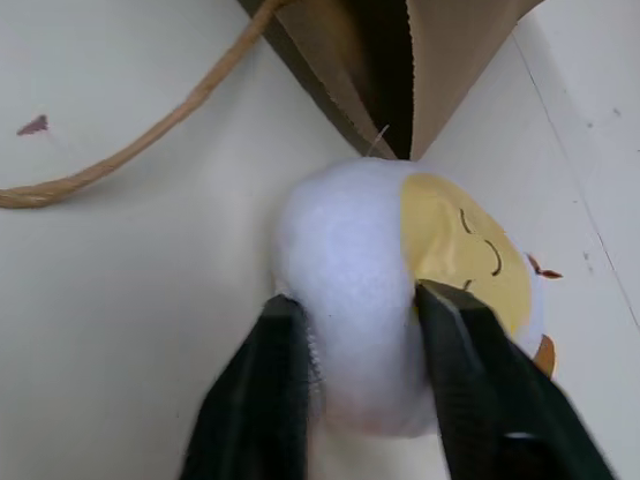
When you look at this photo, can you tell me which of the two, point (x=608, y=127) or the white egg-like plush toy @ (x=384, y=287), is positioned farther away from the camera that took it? Point (x=608, y=127).
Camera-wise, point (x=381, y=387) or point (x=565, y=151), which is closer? Point (x=381, y=387).
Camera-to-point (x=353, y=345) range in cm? 8.7 centimeters.
